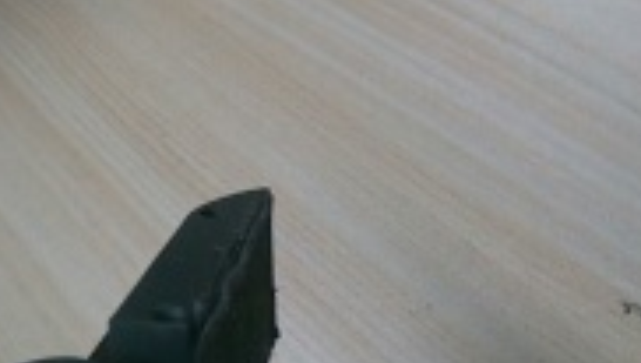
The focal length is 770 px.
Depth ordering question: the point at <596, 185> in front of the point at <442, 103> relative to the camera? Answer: Yes.
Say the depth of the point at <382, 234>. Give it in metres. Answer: ~0.171 m.
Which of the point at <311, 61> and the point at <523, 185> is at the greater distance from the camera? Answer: The point at <311, 61>.
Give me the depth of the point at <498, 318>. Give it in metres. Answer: ~0.152 m.
